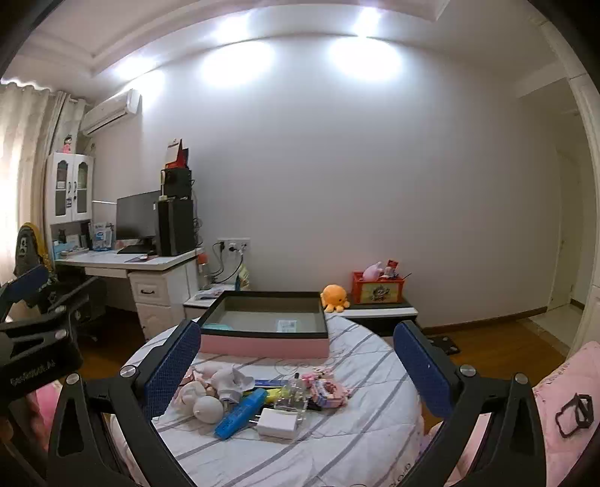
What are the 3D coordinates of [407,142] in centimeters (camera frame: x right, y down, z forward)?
(81.9, -83.2, 139.1)

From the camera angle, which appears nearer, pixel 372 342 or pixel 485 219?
pixel 372 342

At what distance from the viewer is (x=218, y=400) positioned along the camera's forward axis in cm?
26.7

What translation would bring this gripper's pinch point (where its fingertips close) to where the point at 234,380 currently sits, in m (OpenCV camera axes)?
(-0.088, 0.140, 0.163)

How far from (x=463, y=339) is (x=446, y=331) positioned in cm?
18.4

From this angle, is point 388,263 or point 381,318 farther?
point 388,263

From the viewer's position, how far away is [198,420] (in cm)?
24.6

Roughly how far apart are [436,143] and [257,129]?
135.3 cm

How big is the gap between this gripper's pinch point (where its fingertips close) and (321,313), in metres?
0.43

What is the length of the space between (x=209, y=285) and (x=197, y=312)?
29.7 centimetres

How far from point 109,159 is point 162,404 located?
2.56 m

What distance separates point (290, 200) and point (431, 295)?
4.271 ft

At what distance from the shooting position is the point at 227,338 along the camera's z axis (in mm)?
418

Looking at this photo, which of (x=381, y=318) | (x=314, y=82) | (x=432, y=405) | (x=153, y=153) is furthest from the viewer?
(x=153, y=153)

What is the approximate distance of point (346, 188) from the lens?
1.50m

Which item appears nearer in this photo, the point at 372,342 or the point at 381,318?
the point at 372,342

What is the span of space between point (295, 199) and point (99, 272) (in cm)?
148.1

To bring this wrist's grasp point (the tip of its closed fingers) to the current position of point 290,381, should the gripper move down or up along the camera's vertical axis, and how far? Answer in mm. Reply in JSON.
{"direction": "down", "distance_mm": 150}

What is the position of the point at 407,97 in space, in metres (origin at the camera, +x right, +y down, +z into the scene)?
(0.864, -1.233, 1.309)

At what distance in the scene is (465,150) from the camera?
134.1 centimetres

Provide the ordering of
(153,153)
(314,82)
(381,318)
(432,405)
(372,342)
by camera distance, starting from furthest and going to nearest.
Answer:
(153,153) > (314,82) > (381,318) > (372,342) > (432,405)

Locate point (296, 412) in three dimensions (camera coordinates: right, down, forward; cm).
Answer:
(0.1, 21.1, 26.3)

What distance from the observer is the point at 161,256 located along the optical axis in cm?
132.0

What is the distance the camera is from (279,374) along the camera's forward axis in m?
0.37

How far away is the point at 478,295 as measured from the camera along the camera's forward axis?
61.18 inches

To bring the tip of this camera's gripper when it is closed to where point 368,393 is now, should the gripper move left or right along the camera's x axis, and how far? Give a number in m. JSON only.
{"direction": "right", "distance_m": 0.115}

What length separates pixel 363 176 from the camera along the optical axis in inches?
57.90
